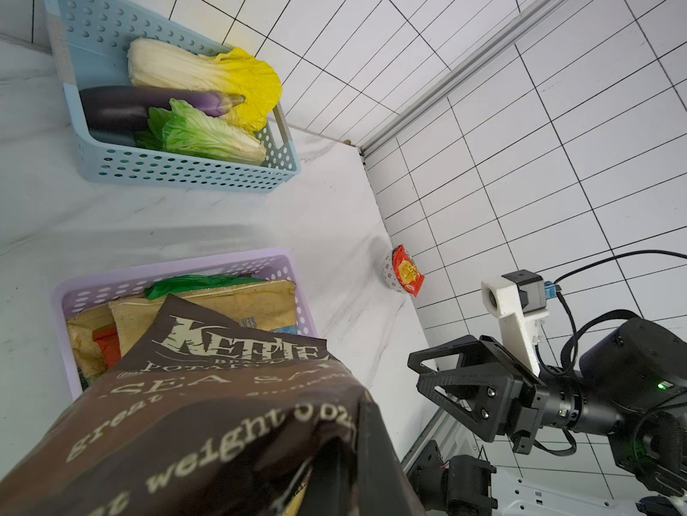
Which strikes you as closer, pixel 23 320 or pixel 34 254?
pixel 23 320

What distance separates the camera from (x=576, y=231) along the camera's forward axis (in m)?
0.609

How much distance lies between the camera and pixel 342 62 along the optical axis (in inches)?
22.17

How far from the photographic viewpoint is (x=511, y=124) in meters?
0.657

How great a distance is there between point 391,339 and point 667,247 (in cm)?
53.0

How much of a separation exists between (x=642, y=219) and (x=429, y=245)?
407 millimetres

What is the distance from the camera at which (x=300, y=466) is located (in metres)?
0.071

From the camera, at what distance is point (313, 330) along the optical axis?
16.11 inches

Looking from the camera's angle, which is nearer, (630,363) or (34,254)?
(630,363)

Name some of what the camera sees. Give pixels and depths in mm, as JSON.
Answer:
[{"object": "eggplant", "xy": [124, 107], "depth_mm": 351}]

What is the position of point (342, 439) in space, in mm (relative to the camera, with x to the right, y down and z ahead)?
(0, 42, 72)

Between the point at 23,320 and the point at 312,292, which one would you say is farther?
the point at 312,292

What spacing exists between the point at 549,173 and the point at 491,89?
22.1 centimetres

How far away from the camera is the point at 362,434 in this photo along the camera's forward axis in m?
0.076

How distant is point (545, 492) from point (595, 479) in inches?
12.42

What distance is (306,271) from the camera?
1.831ft

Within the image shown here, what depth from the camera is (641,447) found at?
9.87 inches

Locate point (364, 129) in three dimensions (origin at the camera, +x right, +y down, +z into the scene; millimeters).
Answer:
(58, -331, 802)
